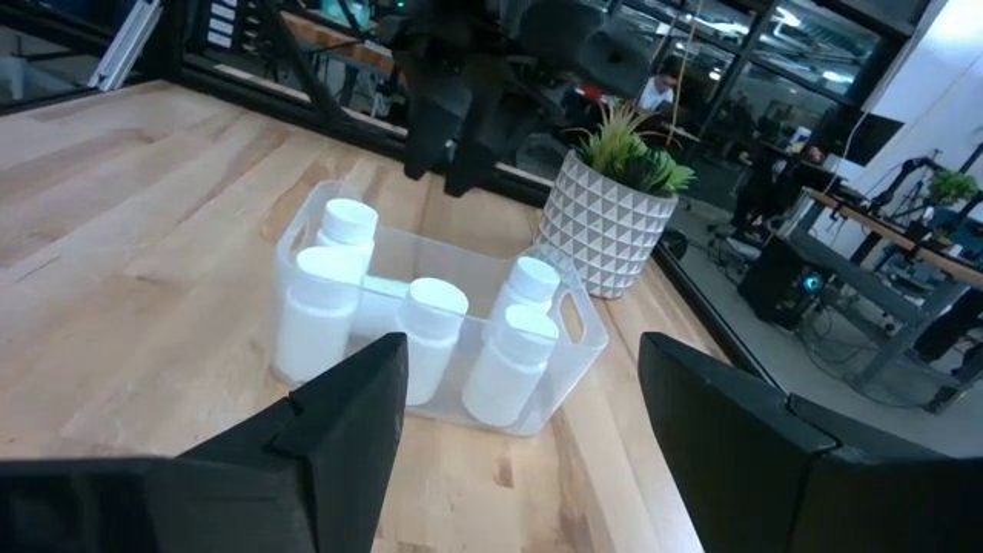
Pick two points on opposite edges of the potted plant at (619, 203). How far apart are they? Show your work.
Real size: about 12.3 cm
Opposite edges: (560, 170), (662, 227)
Size in pixels = sqrt((662 - 560)^2 + (227 - 170)^2) = 117 px
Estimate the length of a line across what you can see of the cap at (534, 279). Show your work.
Real size: about 3.1 cm
Opposite edges: (513, 268), (554, 289)
Size in pixels = sqrt((554 - 513)^2 + (289 - 268)^2) = 46 px
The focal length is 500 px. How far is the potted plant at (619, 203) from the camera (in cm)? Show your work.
Distance = focal length * real size / size in pixels = 500 * 12.3 / 117 = 52.6 cm
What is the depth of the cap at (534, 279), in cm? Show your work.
Distance = focal length * real size / size in pixels = 500 * 3.1 / 46 = 33.7 cm
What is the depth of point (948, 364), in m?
2.908
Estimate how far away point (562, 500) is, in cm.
29.0
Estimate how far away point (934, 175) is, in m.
2.739
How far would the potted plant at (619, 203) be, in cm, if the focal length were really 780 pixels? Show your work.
Distance = focal length * real size / size in pixels = 780 * 12.3 / 117 = 82.0 cm
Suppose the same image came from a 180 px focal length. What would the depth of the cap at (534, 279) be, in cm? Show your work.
Distance = focal length * real size / size in pixels = 180 * 3.1 / 46 = 12.1 cm
